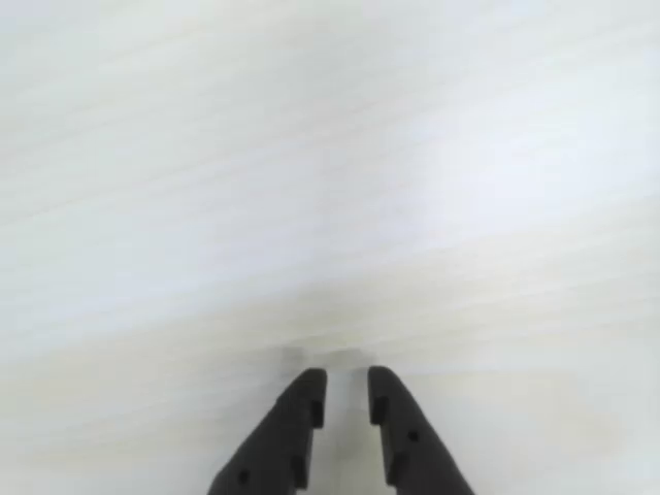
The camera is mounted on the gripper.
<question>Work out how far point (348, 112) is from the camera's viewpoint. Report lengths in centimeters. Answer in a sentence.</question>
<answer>In camera coordinates, point (348, 112) has a depth of 12.2 cm.</answer>
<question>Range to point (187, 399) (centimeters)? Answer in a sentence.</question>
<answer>Point (187, 399) sits 12.7 cm from the camera.</answer>
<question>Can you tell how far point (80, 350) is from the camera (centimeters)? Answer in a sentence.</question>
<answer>Point (80, 350) has a depth from the camera of 13.4 cm.</answer>
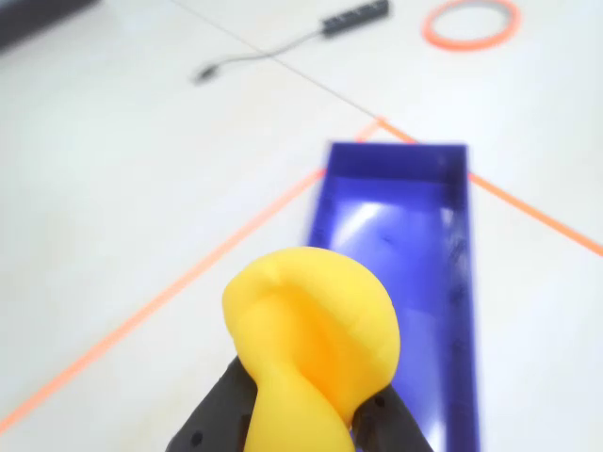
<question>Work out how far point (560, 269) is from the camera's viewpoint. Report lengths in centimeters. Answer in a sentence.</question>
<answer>In camera coordinates, point (560, 269) has a depth of 25.8 cm.</answer>
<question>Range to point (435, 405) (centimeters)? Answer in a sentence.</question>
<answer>Point (435, 405) sits 21.8 cm from the camera.</answer>
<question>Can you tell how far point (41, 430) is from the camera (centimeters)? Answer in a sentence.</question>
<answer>Point (41, 430) has a depth from the camera of 27.6 cm.</answer>
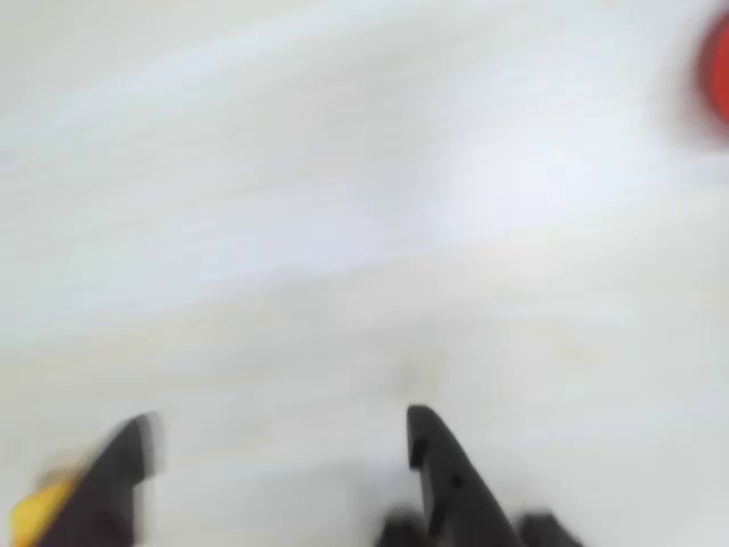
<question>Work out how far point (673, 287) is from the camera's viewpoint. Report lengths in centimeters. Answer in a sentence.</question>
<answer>In camera coordinates, point (673, 287) has a depth of 16.0 cm.</answer>
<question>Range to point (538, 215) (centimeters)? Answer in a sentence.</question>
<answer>Point (538, 215) sits 16.9 cm from the camera.</answer>
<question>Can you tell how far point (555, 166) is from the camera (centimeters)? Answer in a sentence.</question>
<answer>Point (555, 166) has a depth from the camera of 16.8 cm.</answer>
